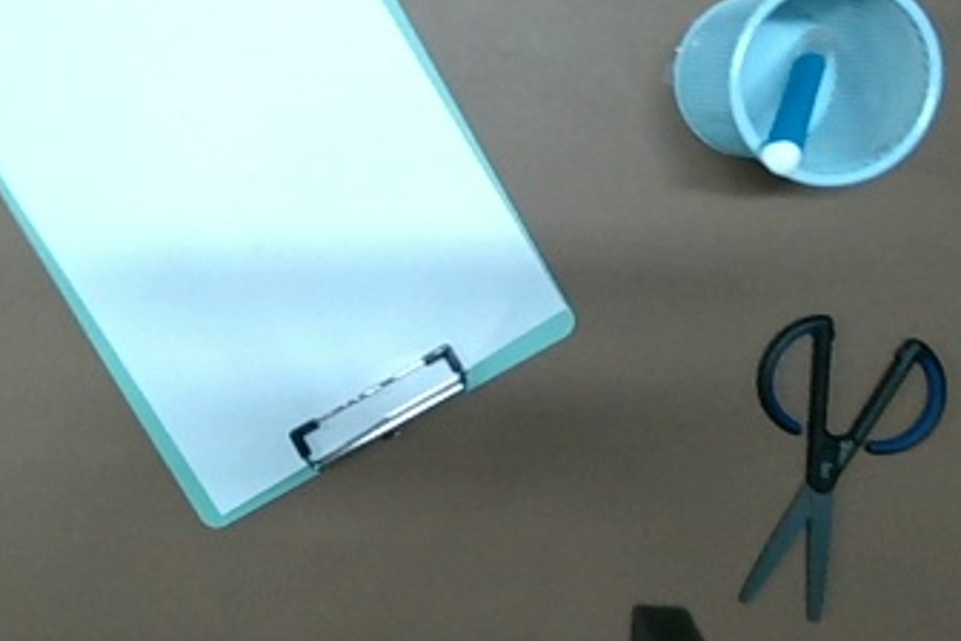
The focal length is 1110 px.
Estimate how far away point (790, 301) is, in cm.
56.9
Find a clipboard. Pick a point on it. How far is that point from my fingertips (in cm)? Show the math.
Where the fingertips would meet: at (314, 631), depth ≈ 16.4 cm
Clipboard: at (193, 87), depth ≈ 55.6 cm
Ahead = object depth - fingertip depth = 55.6 - 16.4 = 39.2 cm
Right of the fingertips ≈ -8.6 cm
Down from the fingertips ≈ -13.0 cm
Total distance = sqrt(ahead^2 + right^2 + down^2) = sqrt(39.2^2 + (-8.6)^2 + (-13.0)^2) = 42.2 cm
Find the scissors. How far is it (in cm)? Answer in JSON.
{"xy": [828, 450], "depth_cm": 57.2}
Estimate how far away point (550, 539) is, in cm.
58.3
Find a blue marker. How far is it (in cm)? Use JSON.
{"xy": [785, 150], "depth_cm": 44.5}
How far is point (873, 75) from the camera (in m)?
0.50
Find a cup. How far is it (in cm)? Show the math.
Location: (816, 78)
Edges: (689, 121), (938, 47)
Size in pixels = sqrt((938 - 689)^2 + (121 - 47)^2) = 260 px
Physical size ≈ 11.2 cm
Distance = focal length * physical size / size in pixels = 1110 * 11.2 / 260 = 47.8 cm
